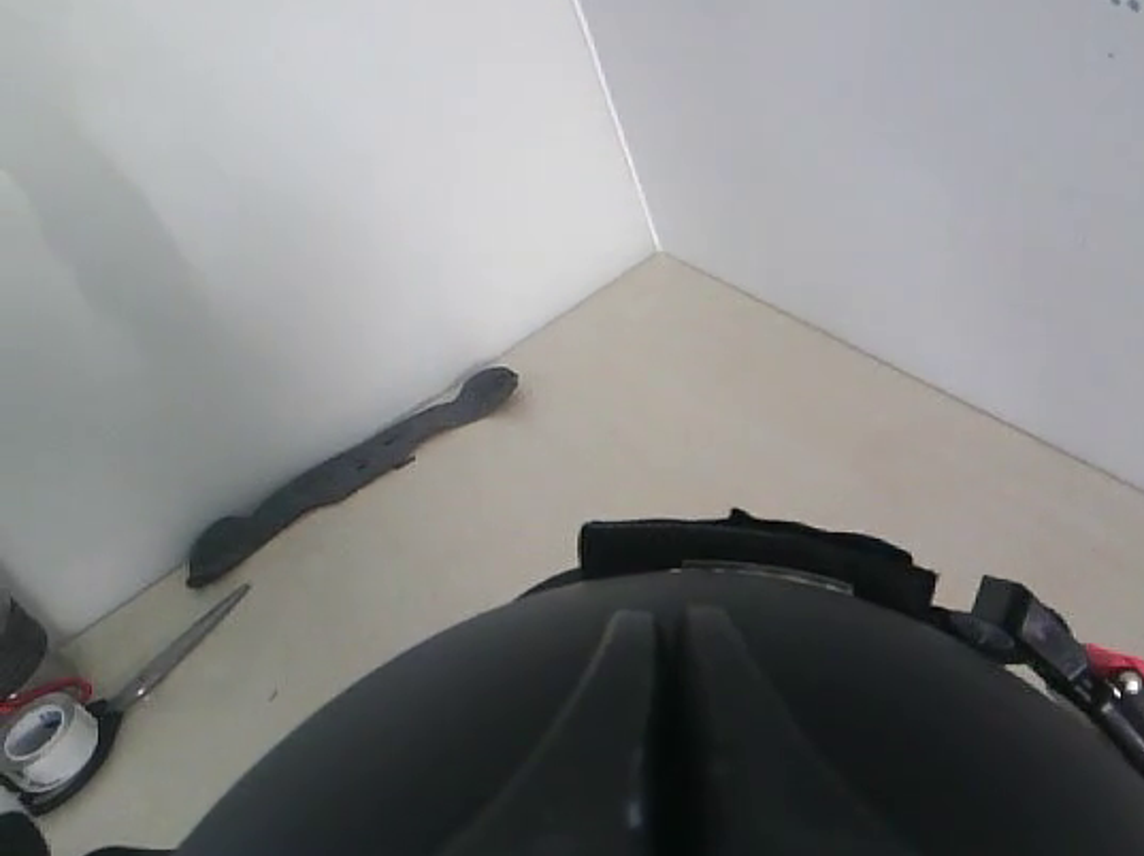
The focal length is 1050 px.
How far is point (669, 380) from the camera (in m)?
0.85
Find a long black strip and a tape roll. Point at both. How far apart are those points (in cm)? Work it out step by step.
Long black strip: at (352, 478), depth: about 83.3 cm
Tape roll: at (45, 737), depth: about 66.4 cm
Gap in the image plane: about 20.6 cm
Depth gap = 83.3 - 66.4 = 16.9 cm
Straight-line distance = sqrt(gap in the image plane^2 + depth gap^2) = sqrt(20.6^2 + 16.9^2) = 26.6 cm
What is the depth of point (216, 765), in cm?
65.9
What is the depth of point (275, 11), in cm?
70.8
